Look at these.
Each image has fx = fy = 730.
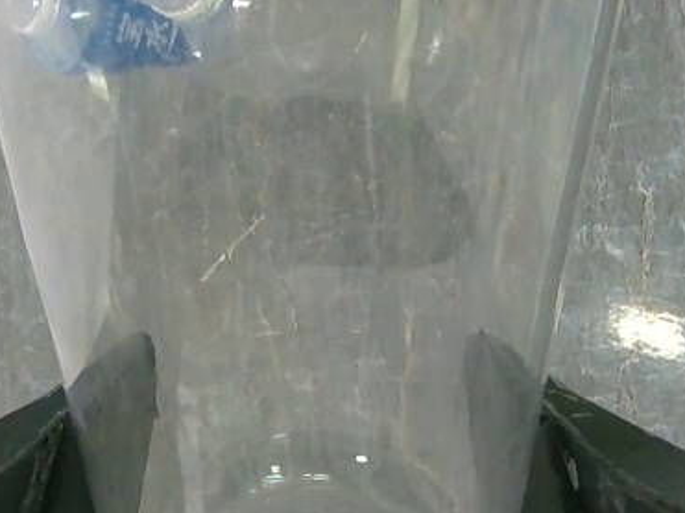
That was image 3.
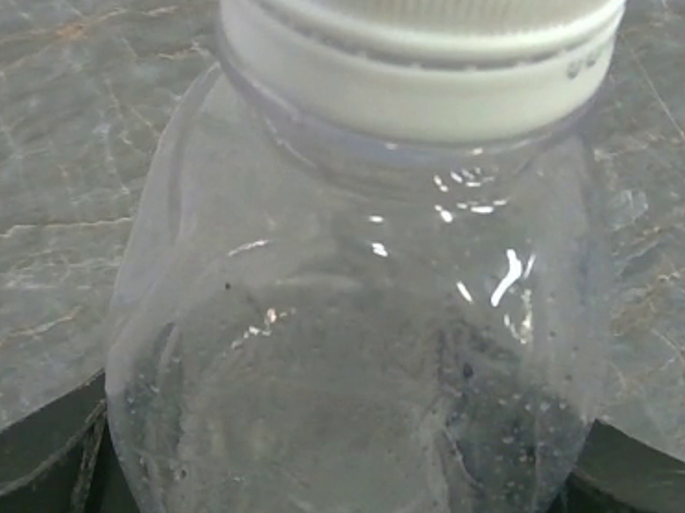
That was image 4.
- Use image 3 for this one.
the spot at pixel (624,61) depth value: 34.9 cm
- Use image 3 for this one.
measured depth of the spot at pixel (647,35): 34.4 cm
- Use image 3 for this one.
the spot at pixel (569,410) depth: 9.6 cm
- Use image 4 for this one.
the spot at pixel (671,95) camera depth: 34.2 cm
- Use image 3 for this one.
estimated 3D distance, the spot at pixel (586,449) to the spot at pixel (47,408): 7.1 cm
